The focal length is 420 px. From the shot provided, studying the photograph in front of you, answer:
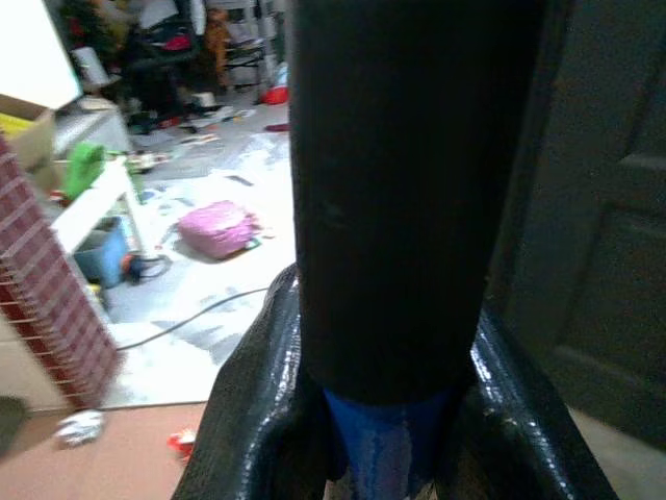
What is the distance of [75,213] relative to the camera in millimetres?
1090

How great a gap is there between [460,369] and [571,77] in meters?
0.715

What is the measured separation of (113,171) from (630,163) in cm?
129.6

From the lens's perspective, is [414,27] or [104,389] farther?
[104,389]

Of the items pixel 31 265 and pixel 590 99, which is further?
pixel 31 265

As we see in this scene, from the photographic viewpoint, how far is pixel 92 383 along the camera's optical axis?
1.028 metres

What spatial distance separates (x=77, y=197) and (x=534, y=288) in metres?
1.232

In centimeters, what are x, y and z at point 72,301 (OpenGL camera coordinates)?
(-60.1, -12.8, -98.6)

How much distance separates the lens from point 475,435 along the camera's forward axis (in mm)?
59

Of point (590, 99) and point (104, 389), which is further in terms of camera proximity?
point (104, 389)

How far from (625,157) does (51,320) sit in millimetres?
1120

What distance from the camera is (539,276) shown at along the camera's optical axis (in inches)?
32.65

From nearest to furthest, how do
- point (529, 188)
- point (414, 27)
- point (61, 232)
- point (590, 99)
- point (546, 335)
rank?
point (414, 27) → point (590, 99) → point (529, 188) → point (546, 335) → point (61, 232)

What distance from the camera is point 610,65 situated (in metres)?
0.595

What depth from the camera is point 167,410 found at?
103.1 cm

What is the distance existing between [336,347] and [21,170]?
1039mm

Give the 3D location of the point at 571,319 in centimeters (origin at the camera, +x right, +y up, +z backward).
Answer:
(47.8, -14.4, -83.6)

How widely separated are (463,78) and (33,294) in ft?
3.383

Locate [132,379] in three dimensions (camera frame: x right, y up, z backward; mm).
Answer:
(-525, -353, -1124)

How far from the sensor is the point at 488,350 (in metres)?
0.064

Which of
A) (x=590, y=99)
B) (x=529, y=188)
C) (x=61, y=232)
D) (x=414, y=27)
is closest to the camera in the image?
(x=414, y=27)

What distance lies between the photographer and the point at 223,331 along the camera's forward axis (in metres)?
1.236

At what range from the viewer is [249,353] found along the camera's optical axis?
0.212 feet
